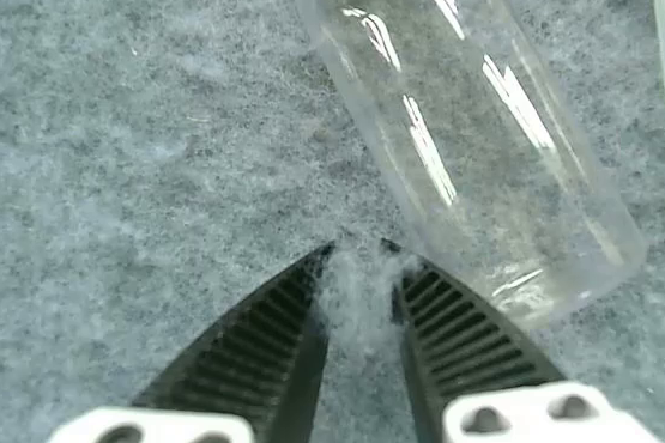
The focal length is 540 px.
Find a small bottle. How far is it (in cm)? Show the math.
Pixel: (505, 196)
Edges: (366, 141), (531, 46)
Span in pixels = sqrt((531 - 366)^2 + (141 - 46)^2) = 190 px
Physical span ≈ 5.0 cm
Distance = focal length * physical span / span in pixels = 540 * 5.0 / 190 = 14.2 cm
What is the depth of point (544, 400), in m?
0.077
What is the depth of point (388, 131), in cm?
14.1
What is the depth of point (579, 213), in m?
0.136
